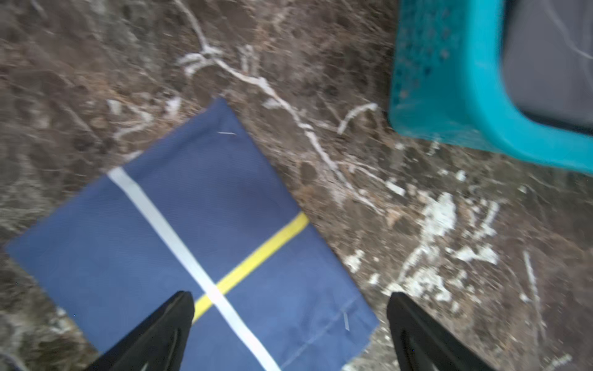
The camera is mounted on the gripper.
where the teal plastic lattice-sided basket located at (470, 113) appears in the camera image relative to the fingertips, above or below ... above
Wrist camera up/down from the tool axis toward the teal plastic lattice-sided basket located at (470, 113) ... up
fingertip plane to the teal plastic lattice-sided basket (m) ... 0.02
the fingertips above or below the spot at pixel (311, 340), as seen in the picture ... above
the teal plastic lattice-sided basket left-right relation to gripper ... right
